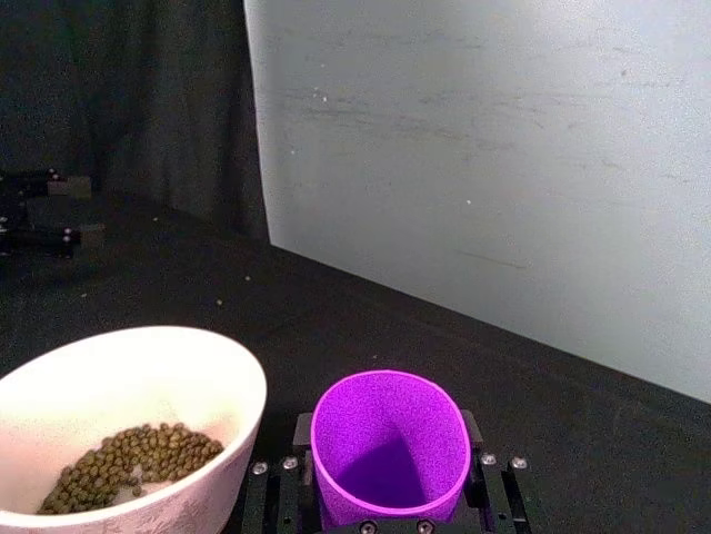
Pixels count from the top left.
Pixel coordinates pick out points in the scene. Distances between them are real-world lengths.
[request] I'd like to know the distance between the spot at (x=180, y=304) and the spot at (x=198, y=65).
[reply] Around 0.585 m.
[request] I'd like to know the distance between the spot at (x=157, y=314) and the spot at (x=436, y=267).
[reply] Around 0.514 m.
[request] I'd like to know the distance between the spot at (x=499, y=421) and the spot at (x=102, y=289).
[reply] Around 0.421 m.
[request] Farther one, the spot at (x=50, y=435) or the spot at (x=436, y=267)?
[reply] That's the spot at (x=436, y=267).
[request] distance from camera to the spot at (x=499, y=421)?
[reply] Maybe 0.326 m.
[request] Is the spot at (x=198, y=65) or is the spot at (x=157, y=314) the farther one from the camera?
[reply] The spot at (x=198, y=65), it's more distant.
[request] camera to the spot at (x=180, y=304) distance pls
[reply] Somewhere near 0.456 m.
